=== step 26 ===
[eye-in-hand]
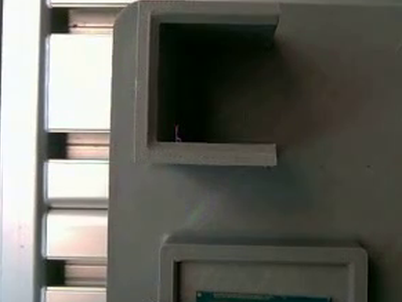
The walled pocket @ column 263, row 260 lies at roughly 15.5 centimeters from the camera.
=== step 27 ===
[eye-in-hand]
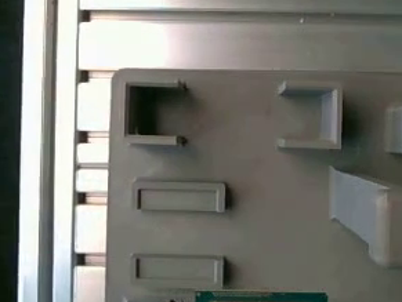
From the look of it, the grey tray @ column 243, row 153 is 34.8 centimeters from the camera.
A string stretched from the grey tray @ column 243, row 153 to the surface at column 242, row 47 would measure 6.9 centimeters.
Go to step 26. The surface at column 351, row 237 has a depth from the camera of 16.4 centimeters.
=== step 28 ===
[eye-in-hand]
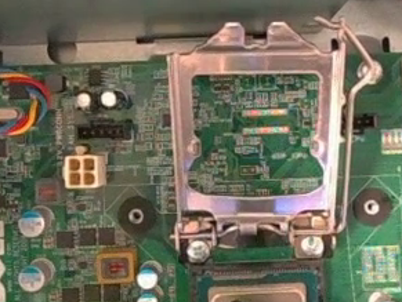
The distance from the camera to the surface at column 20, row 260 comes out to 18.1 centimeters.
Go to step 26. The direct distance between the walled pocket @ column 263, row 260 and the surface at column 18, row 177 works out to 8.1 centimeters.
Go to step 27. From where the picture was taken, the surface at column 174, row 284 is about 34.3 centimeters away.
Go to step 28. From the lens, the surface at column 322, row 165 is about 16.5 centimeters away.
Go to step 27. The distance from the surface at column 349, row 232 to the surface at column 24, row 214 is 21.0 centimeters.
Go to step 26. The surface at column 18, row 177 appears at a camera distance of 17.7 centimeters.
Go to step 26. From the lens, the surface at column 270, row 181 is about 16.5 centimeters away.
